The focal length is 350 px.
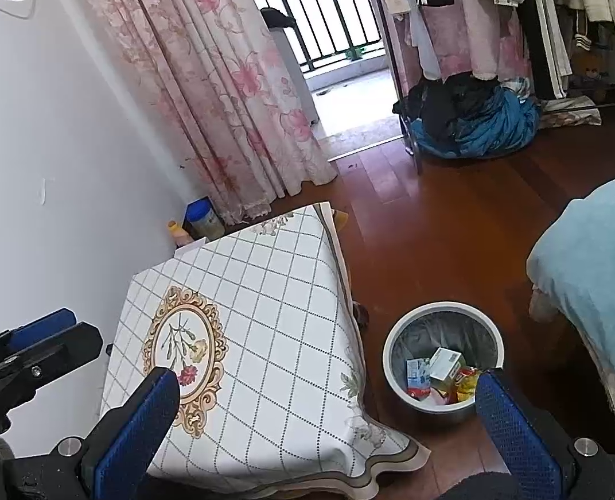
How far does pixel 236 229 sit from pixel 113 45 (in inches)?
40.92

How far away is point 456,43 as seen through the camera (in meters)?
1.265

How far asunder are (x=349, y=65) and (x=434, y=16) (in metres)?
1.643

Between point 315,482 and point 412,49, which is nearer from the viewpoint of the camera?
point 315,482

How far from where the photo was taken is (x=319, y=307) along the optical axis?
24.34 inches

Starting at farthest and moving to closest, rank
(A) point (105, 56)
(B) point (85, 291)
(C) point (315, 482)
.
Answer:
1. (A) point (105, 56)
2. (B) point (85, 291)
3. (C) point (315, 482)

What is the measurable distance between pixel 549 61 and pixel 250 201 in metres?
1.466

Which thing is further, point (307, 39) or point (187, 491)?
point (307, 39)

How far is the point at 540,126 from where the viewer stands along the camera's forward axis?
4.580 feet

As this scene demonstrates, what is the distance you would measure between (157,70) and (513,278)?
58.61 inches

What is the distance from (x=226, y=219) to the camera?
1.719 meters

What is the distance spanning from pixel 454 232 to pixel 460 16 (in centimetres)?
92.4

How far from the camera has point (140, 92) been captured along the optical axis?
1.256 m

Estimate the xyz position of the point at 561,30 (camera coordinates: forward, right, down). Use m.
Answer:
(1.027, 1.087, -0.996)

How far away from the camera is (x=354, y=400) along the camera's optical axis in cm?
48.3

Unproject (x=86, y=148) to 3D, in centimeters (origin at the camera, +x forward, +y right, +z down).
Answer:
(114.0, -85.5, -39.9)

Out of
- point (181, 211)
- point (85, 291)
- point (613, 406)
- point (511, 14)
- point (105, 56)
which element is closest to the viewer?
point (613, 406)

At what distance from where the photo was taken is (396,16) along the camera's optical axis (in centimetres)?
116.2

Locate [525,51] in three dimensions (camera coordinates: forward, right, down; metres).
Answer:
(1.335, 1.076, -1.030)

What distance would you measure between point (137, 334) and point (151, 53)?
105.6cm

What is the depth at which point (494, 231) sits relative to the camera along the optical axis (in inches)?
44.13

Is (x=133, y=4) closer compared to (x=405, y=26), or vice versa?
(x=133, y=4)

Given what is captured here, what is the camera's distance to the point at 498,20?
1.019 m
